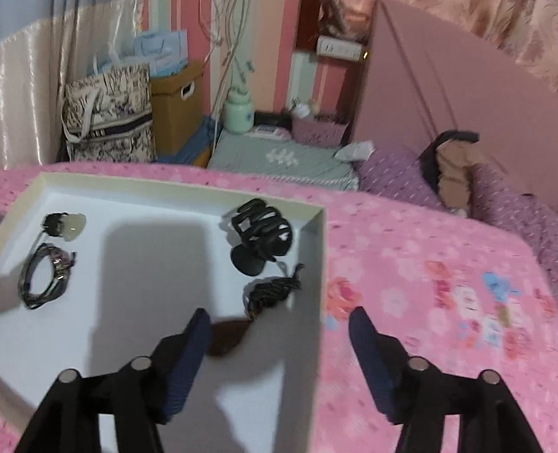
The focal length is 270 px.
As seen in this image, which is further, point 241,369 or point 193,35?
point 193,35

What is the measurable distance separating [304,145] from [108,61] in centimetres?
75.1

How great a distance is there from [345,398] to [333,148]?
0.866 metres

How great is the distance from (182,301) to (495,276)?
319 mm

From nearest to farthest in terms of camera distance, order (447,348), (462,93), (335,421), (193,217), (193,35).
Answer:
(335,421) → (447,348) → (193,217) → (462,93) → (193,35)

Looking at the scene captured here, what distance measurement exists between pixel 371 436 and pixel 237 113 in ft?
3.094

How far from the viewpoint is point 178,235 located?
0.746 feet

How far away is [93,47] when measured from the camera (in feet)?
1.760

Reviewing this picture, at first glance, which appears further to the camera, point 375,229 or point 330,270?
point 375,229

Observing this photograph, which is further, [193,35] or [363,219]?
[193,35]

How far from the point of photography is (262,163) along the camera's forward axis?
2.674 ft

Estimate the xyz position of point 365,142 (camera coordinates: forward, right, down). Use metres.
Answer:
(0.793, 0.274, -0.267)

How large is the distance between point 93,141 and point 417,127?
99.2cm

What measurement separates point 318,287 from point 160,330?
117 millimetres

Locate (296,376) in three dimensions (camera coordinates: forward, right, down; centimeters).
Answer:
(15.7, 1.2, 9.8)

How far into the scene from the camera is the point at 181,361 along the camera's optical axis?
7.2 centimetres

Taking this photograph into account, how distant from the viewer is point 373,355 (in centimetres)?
7.3

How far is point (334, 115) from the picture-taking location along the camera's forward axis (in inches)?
36.48

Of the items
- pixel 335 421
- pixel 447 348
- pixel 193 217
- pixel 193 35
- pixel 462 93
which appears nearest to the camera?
pixel 335 421

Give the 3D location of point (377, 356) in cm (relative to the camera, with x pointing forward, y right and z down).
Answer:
(7.1, 3.0, 3.9)

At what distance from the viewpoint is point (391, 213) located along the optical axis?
26.8cm

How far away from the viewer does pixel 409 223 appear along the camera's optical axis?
10.27 inches

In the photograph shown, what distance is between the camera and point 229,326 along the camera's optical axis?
0.172 metres
